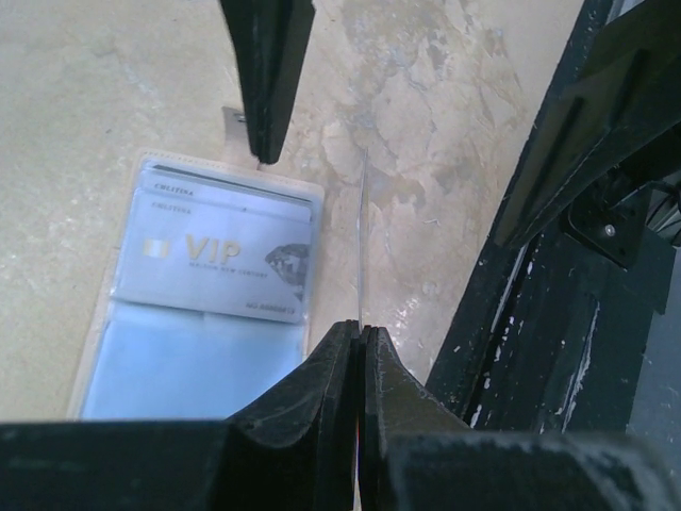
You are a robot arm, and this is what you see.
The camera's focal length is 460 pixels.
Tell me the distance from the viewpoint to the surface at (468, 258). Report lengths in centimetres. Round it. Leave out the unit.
31
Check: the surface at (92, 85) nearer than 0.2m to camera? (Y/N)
N
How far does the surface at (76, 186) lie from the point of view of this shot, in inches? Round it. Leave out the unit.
10
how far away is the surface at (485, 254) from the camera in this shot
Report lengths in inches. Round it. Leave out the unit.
12
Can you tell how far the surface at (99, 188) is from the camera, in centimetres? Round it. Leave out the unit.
25
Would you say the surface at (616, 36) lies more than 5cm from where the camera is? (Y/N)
Y
